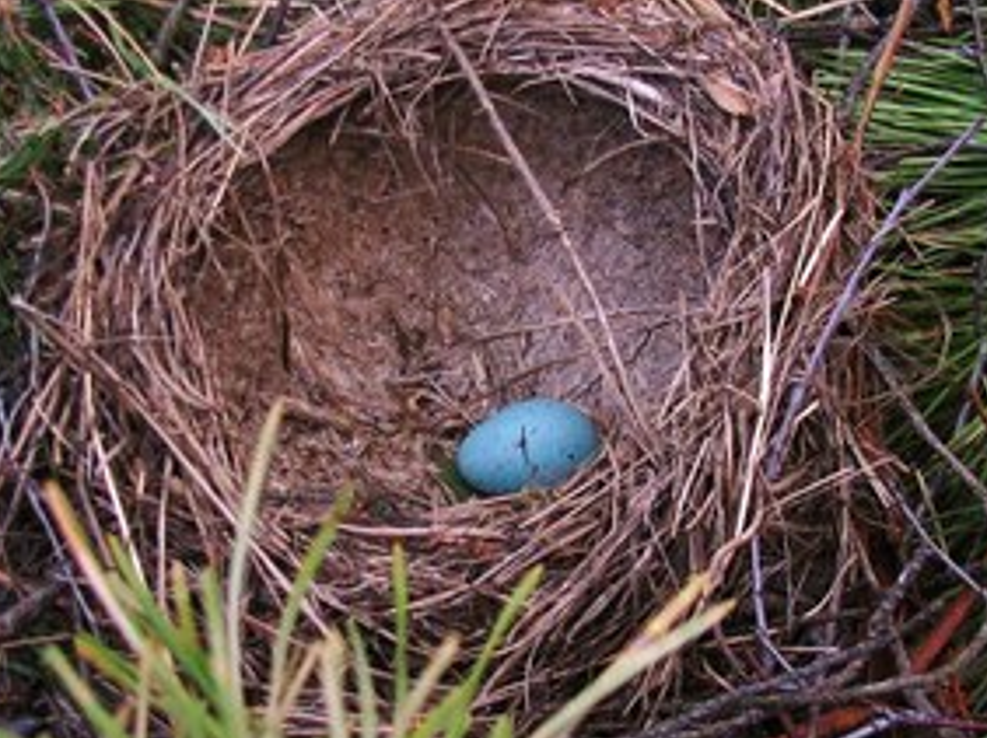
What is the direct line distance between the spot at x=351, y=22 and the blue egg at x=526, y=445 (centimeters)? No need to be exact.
9 cm

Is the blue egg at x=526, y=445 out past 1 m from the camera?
nope

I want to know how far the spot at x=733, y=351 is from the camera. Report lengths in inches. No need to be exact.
21 in

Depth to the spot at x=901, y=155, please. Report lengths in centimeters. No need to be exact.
58 cm

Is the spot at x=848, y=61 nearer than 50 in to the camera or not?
yep

